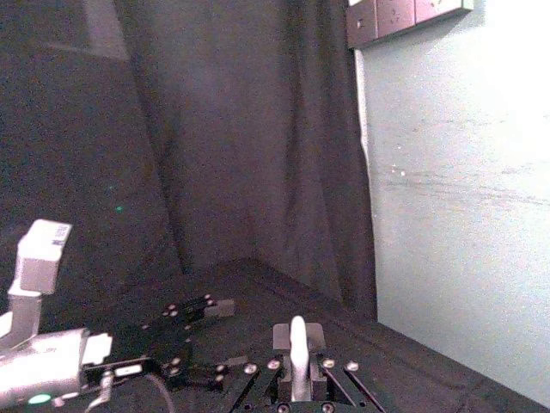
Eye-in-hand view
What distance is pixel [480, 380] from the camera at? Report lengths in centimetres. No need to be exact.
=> 39cm
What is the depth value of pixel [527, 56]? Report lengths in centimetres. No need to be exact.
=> 54cm
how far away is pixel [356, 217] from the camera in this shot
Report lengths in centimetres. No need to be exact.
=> 84cm
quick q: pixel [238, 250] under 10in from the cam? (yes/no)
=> no
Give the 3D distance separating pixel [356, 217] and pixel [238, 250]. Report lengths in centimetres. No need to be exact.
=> 31cm
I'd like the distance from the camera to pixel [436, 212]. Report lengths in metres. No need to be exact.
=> 0.73m
